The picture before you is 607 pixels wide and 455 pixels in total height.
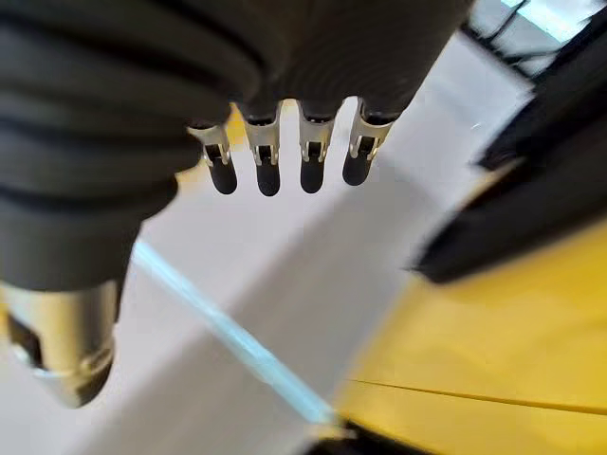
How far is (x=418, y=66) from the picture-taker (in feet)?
0.250

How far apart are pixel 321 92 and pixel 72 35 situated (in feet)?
0.184

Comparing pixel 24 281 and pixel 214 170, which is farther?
pixel 214 170

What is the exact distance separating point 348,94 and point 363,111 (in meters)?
0.030

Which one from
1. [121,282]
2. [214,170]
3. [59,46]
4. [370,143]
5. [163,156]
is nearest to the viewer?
[59,46]

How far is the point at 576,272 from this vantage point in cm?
22.5

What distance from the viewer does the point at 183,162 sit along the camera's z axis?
0.218ft

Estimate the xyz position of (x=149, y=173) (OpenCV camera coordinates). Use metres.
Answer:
(-0.029, -0.014, 0.062)

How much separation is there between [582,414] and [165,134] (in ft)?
0.776

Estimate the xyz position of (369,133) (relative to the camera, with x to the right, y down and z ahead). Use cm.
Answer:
(3.5, -4.8, 13.2)

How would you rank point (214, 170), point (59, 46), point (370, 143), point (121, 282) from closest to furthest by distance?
point (59, 46)
point (121, 282)
point (370, 143)
point (214, 170)

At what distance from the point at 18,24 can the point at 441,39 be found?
0.260 ft

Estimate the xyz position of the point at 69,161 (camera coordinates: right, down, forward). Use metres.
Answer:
(-0.037, -0.014, 0.051)

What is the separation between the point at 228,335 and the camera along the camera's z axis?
0.592 metres

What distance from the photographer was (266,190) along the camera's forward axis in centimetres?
19.3

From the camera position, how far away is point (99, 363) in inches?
3.80

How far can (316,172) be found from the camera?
17.5cm

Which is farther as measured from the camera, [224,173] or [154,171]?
[224,173]

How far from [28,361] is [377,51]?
12.3 centimetres

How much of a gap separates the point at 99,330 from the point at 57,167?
5.7cm

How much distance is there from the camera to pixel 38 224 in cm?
6.1

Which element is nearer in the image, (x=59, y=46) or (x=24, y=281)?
(x=59, y=46)

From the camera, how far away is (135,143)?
0.185 feet
